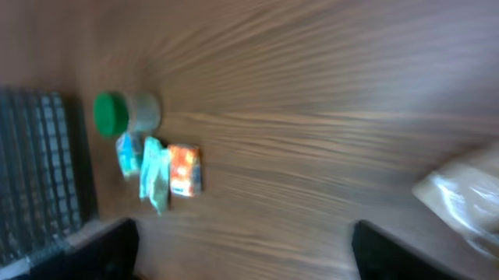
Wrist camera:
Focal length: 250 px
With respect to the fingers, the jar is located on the left.
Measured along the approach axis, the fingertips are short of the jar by 281 mm.
